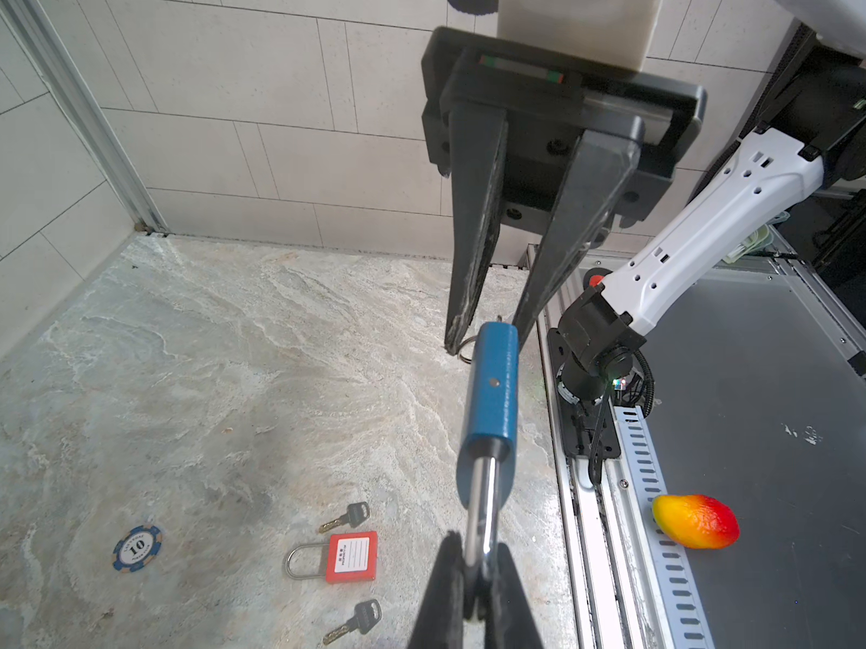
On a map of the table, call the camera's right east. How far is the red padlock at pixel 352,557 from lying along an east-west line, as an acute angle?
roughly 2 deg
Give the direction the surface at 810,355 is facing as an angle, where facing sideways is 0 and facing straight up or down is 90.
roughly 90 deg
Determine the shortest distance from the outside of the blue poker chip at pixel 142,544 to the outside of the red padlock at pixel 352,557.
roughly 5.3 inches
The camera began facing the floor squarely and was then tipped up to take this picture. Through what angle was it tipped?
roughly 43 deg
